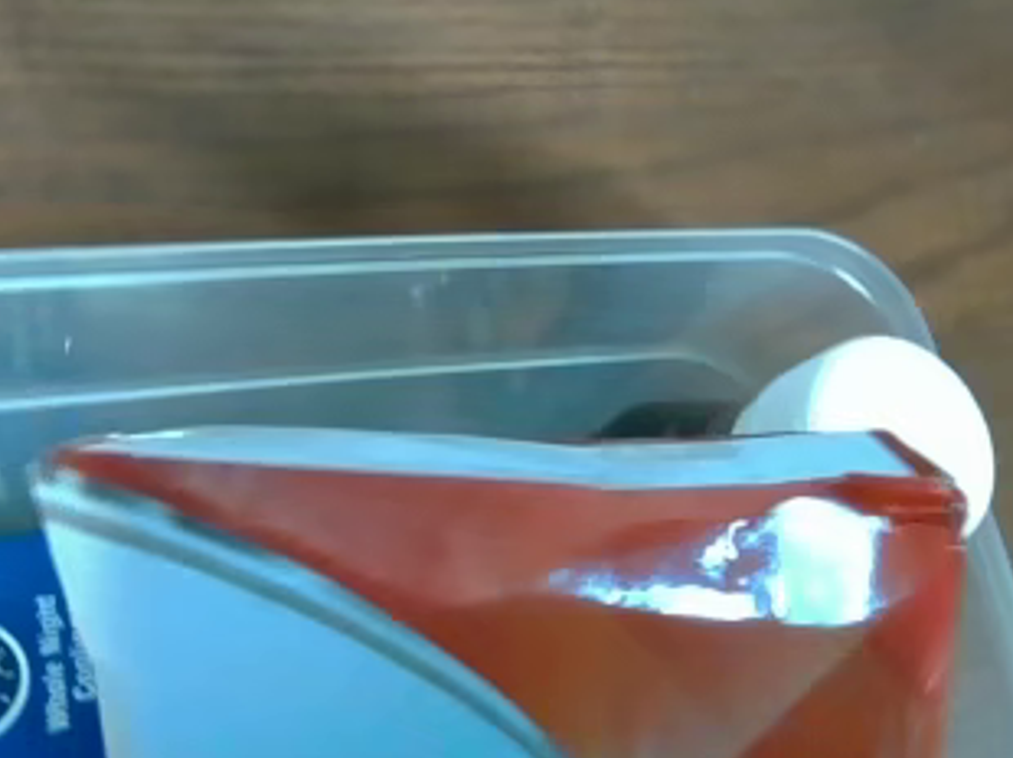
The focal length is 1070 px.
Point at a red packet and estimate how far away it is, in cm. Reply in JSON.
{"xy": [521, 684], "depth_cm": 6.8}
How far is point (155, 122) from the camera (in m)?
0.240
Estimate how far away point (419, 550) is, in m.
0.068
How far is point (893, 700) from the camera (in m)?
0.070
